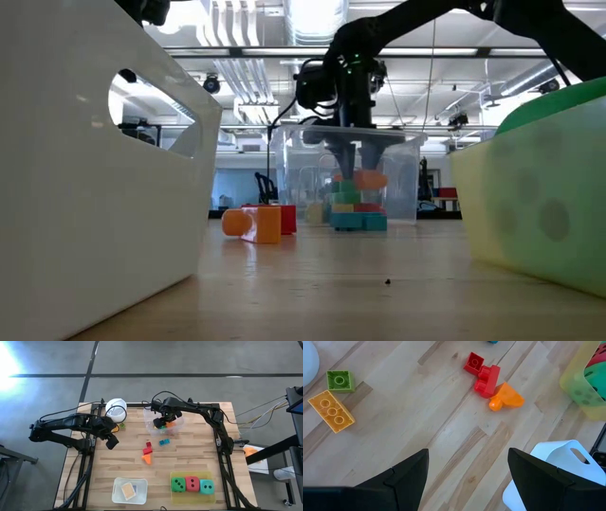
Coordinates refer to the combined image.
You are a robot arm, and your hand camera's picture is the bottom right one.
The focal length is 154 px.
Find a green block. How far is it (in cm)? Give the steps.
Position in the image: (340, 380)
Opposite edges: (340, 370), (340, 392)
Size in the image = 392 − 370 = 22 px
Physical size ≈ 3.6 cm
Depth = focal length × physical size ÷ size in the image = 154 × 3.6 ÷ 22 = 25.2 cm
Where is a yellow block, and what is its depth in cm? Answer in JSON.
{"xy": [330, 410], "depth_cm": 24.2}
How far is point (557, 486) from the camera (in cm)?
6.2
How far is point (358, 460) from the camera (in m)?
0.269
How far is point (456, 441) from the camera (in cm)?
32.0
